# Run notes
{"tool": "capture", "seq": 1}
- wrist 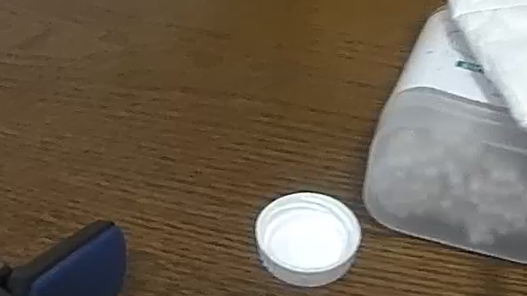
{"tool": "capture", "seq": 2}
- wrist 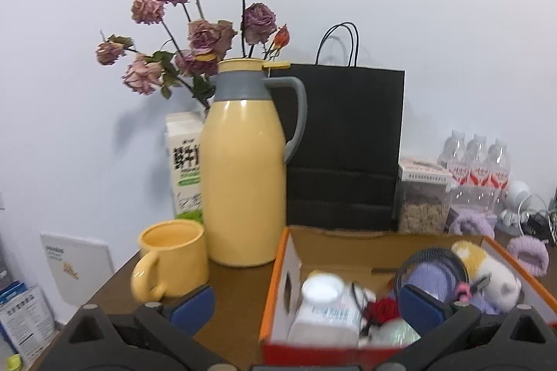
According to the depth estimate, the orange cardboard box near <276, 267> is 12 inches from the camera.
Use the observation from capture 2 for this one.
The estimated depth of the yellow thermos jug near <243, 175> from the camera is 15 inches.
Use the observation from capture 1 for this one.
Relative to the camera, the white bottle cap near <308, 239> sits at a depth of 7 inches.
